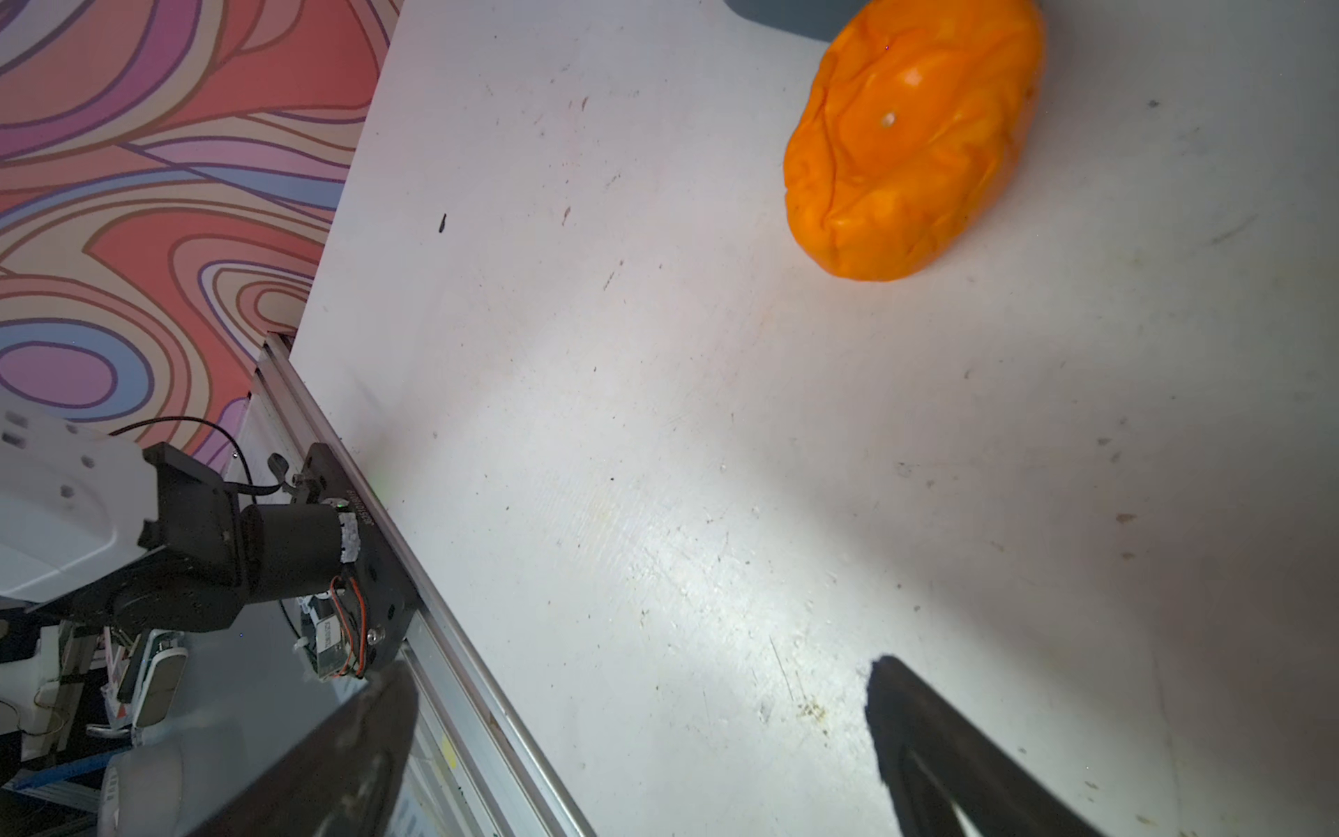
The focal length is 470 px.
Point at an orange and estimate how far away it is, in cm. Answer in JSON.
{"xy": [909, 137], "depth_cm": 13.5}
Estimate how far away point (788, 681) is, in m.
0.18
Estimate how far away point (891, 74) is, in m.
0.14
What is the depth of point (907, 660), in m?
0.16
